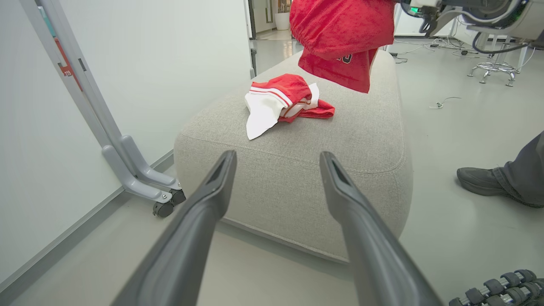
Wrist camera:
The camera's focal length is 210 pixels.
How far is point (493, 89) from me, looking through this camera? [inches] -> about 57 in
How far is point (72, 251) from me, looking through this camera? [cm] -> about 60 cm
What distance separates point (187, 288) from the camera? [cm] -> about 6 cm
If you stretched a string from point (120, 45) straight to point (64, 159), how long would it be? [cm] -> about 39 cm
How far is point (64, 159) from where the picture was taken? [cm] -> about 56 cm
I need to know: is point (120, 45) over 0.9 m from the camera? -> nope
